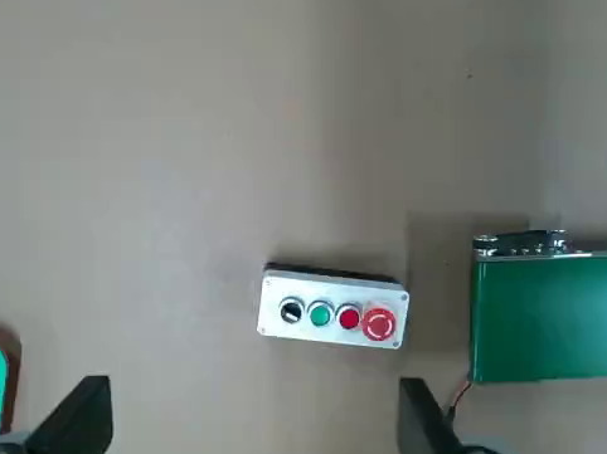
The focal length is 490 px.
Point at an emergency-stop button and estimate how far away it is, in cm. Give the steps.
Position in the image: (378, 323)
Endpoints: (362, 324), (396, 324)
Size in pixels = 396 - 362 = 34 px
True size ≈ 3.9 cm
Depth = focal length × true size / size in pixels = 490 × 3.9 / 34 = 56.2 cm
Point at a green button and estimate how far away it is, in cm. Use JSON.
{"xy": [320, 315], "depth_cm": 55.5}
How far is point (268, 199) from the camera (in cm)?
60.8
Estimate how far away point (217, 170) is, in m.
0.60
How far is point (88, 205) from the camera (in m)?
0.60
